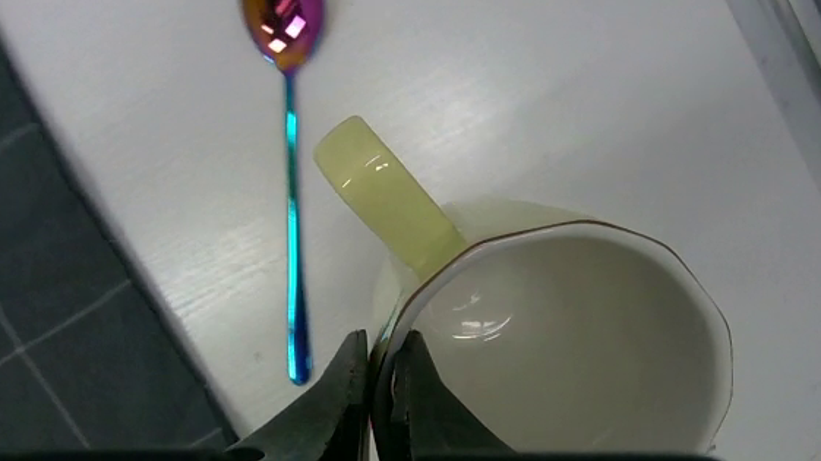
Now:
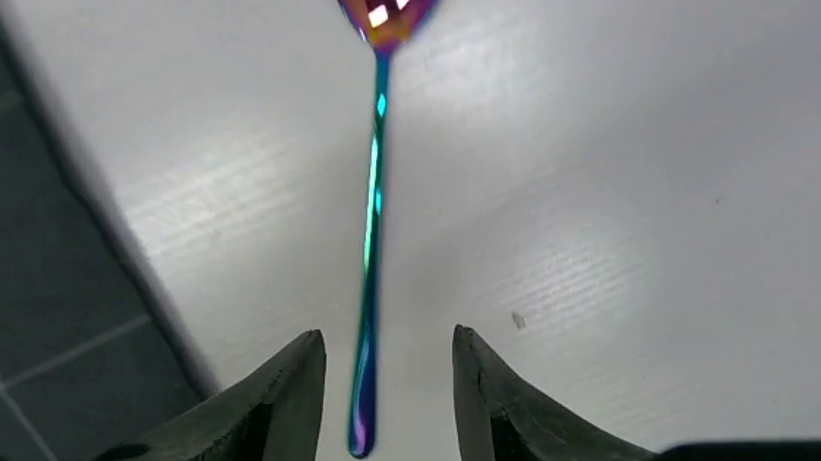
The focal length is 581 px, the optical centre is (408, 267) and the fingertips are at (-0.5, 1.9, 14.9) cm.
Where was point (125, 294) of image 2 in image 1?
[112, 266]
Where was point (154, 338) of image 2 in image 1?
[134, 296]
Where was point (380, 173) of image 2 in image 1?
[294, 180]
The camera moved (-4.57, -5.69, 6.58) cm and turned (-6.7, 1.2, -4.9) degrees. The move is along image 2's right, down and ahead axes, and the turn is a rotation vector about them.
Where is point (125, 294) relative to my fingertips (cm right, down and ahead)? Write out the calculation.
Same point in image 1: (112, 266)
Lens distortion: small
Corrected for the turn = (112, 266) rotated by (6.7, -1.2, 4.9) degrees = (98, 171)
Parallax in y = 171 - 294 = -123 px
Pixels from centre = 171 - 267 = -96 px
Depth = (focal length × move down - pixels from centre × move ahead) / parallax = (581 × (-5.69) - (-96) × 6.58) / (-123) = (-3305.89 - (-631.68)) / (-123) = -2674.21 / (-123) = 21.7 cm
Right of the camera = (x - centre x) × depth / focal length = (125 - 408) × 21.7 / 581 = -10.6 cm
Down from the camera = (y - centre y) × depth / focal length = (294 - 267) × 21.7 / 581 = 1.0 cm
From the fingertips = (right, down, depth) - fingertips = (-10.6, 1.0, 21.7) - (-0.5, 1.9, 14.9) = (-10.1, -0.9, 6.8) cm
Between the fingers? no
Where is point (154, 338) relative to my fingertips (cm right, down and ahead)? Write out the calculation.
Same point in image 1: (134, 296)
Lens distortion: small
Corrected for the turn = (134, 296) rotated by (6.7, -1.2, 4.9) degrees = (119, 204)
Parallax in y = 204 - 338 = -134 px
Pixels from centre = 204 - 267 = -63 px
Depth = (focal length × move down - pixels from centre × move ahead) / parallax = (581 × (-5.69) - (-63) × 6.58) / (-134) = (-3305.89 - (-414.54)) / (-134) = -2891.35 / (-134) = 21.6 cm
Right of the camera = (x - centre x) × depth / focal length = (154 - 408) × 21.6 / 581 = -9.4 cm
Down from the camera = (y - centre y) × depth / focal length = (338 - 267) × 21.6 / 581 = 2.6 cm
From the fingertips = (right, down, depth) - fingertips = (-9.4, 2.6, 21.6) - (-0.5, 1.9, 14.9) = (-8.9, 0.7, 6.7) cm
Between the fingers? no
